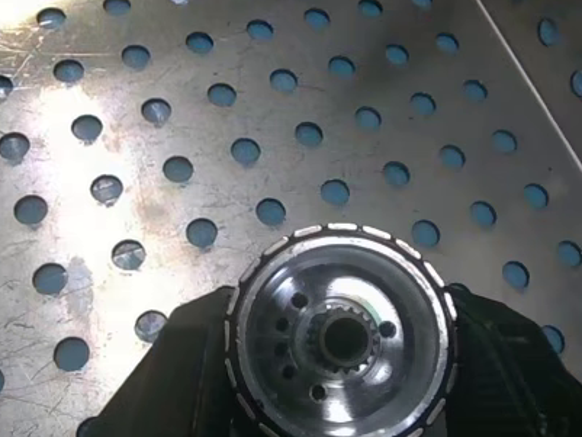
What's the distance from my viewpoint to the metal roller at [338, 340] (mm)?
93 mm.
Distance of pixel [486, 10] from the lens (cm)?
14.8 cm.
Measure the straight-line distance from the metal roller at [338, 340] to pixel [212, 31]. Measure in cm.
7.8 cm.
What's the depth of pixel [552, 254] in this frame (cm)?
12.3 cm.
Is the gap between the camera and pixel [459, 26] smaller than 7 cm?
No.
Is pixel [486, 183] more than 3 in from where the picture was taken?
Yes.
